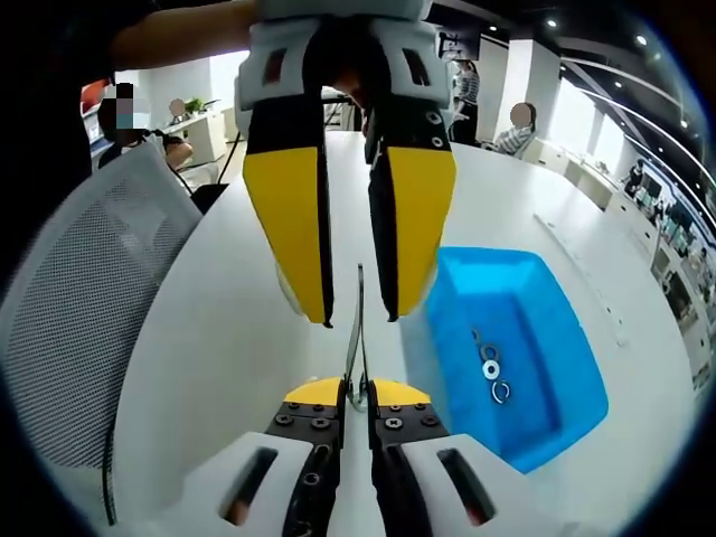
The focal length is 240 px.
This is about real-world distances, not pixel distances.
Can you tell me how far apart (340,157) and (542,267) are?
42.7cm

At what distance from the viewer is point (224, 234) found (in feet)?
0.855

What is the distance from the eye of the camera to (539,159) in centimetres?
250.4

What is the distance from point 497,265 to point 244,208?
32.3 centimetres

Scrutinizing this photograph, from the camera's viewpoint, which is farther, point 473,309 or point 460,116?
point 460,116

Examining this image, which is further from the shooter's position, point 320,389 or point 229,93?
point 229,93

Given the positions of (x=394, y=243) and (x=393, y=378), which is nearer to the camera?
(x=394, y=243)

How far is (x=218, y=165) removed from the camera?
2459 mm

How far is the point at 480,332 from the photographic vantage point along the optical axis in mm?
180

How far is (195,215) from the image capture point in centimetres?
27.9

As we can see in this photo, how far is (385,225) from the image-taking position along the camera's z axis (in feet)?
0.205

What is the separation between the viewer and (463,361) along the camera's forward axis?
0.412ft

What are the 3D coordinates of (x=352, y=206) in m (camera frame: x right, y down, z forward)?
(-0.009, -0.091, 0.311)

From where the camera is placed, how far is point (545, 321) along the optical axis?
0.537ft

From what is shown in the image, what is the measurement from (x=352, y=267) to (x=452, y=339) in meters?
0.120

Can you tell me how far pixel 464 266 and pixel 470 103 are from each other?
187.8 cm

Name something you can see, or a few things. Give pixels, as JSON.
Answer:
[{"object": "tweezers", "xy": [358, 319]}]

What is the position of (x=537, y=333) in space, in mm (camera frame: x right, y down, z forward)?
(167, 57, 171)
